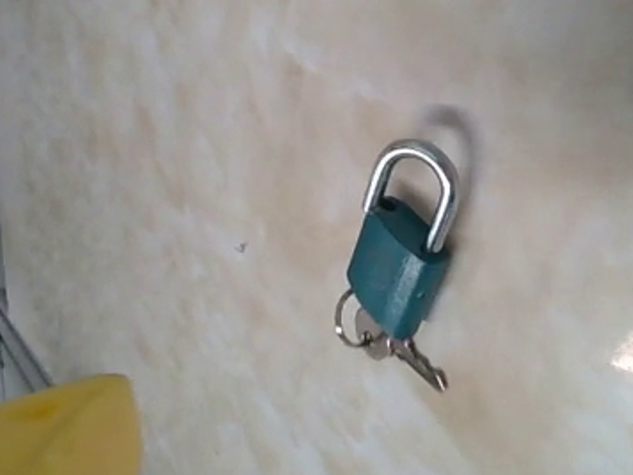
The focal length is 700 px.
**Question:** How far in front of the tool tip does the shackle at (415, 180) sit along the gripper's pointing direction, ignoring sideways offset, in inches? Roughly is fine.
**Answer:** 3

